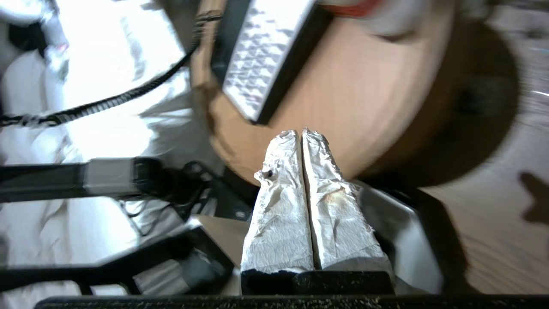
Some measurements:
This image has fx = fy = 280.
[INFO] closer: the spot at pixel (290, 165) or the spot at pixel (272, 26): The spot at pixel (290, 165).
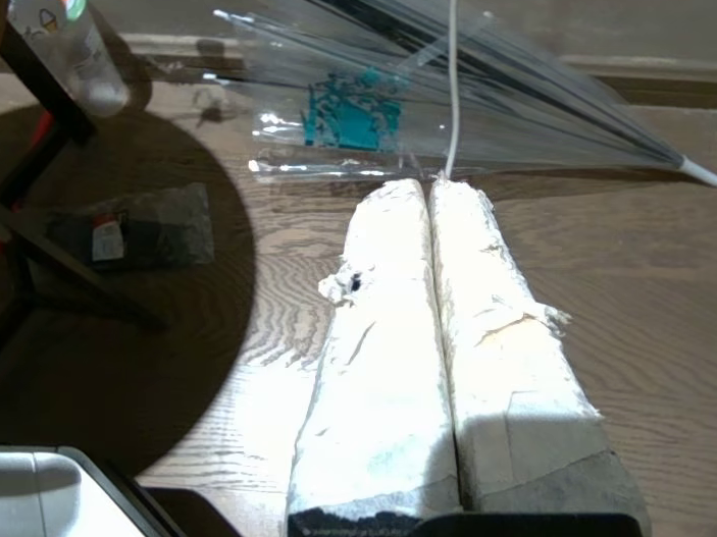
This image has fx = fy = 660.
[INFO] closer: the spot at pixel (284, 6) or the spot at pixel (631, 388): The spot at pixel (284, 6).
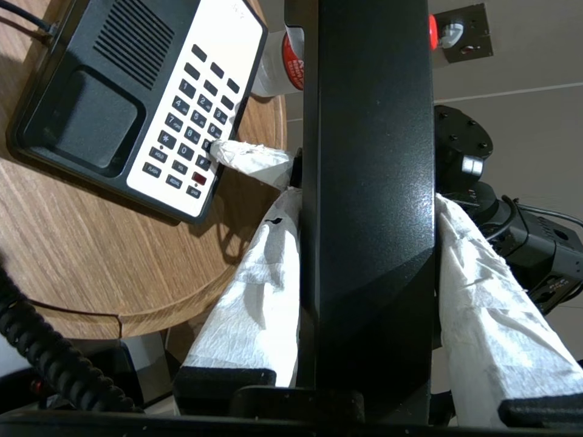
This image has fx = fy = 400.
[INFO] closer: the spot at pixel (333, 300) or the spot at pixel (90, 95): The spot at pixel (333, 300).
